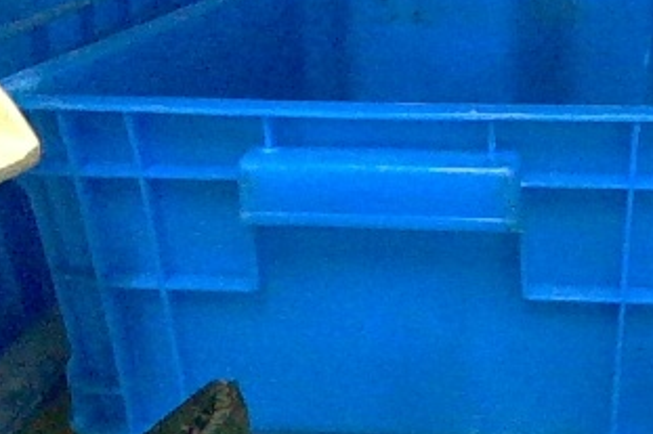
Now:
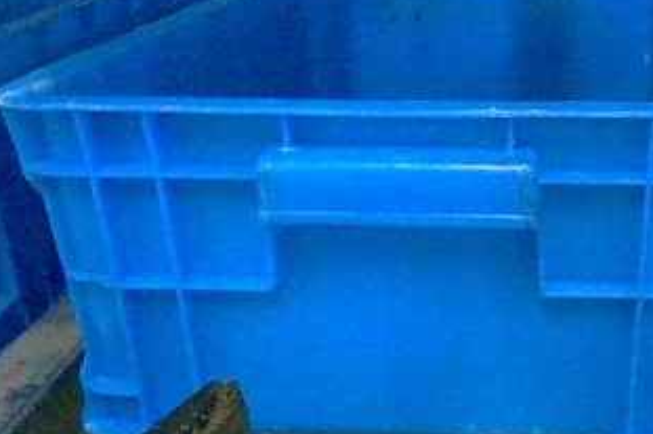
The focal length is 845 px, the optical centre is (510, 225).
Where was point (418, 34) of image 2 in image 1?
[418, 35]
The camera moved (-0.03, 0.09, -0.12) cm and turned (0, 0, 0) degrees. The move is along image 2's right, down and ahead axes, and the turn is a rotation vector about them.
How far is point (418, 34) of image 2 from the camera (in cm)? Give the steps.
In image 1: (418, 35)
Lens distortion: small
Corrected for the turn = (418, 35) rotated by (0, 0, 0) degrees = (418, 35)
Parallax in y = 35 - 34 = 1 px, too small to triangulate
Estimated depth: about 72.9 cm
